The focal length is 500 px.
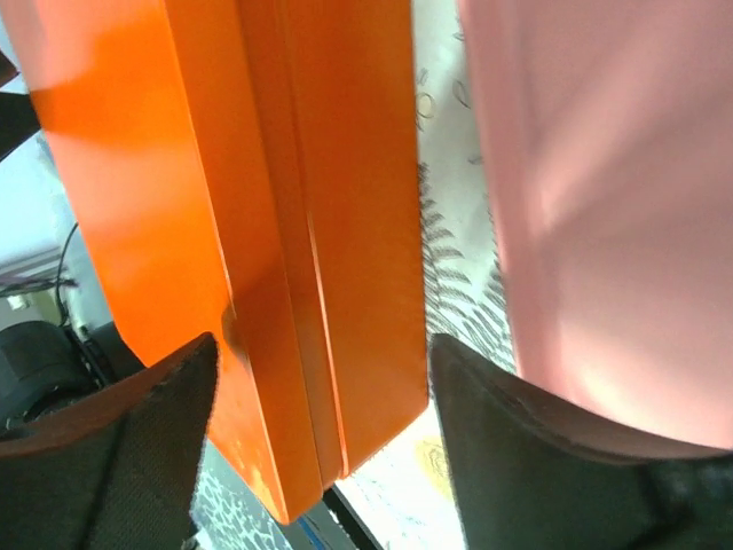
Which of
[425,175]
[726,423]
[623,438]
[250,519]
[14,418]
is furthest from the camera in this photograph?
[250,519]

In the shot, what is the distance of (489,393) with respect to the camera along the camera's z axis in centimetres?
9.7

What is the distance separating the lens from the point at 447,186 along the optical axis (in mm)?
165

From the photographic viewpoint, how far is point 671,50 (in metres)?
0.108

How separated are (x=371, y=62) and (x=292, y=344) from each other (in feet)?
0.273

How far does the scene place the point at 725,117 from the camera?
0.349 ft

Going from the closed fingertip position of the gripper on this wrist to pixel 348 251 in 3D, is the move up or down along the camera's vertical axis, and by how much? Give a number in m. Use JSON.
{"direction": "up", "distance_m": 0.027}

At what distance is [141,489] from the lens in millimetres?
84

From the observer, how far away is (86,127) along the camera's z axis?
18.0cm

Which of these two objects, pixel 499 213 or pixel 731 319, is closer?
pixel 731 319

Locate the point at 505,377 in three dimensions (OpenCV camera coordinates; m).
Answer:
(0.029, 0.022, 0.106)

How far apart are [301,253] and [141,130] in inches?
2.26

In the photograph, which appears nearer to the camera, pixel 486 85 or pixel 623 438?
pixel 623 438

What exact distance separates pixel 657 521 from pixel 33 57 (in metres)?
0.261

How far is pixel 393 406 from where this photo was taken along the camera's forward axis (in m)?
0.188

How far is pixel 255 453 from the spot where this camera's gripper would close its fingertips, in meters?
0.049

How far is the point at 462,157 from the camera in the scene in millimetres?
157

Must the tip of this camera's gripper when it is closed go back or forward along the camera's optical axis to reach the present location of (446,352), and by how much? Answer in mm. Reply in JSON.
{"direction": "back", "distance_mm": 18}

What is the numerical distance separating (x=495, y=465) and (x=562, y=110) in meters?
0.088

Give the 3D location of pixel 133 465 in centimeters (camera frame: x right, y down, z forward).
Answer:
(-3.9, 3.2, 8.0)

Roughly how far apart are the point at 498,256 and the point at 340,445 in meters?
0.084

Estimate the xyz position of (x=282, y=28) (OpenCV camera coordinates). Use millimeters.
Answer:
(-20, -58, 115)

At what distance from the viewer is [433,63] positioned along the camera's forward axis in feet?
0.496

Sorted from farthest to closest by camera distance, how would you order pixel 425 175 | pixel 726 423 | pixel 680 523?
pixel 425 175, pixel 726 423, pixel 680 523

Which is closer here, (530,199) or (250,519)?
(530,199)

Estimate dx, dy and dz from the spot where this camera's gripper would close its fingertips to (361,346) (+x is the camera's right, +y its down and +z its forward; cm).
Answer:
(1.0, 0.4, 1.7)

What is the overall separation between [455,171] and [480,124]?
0.059 feet
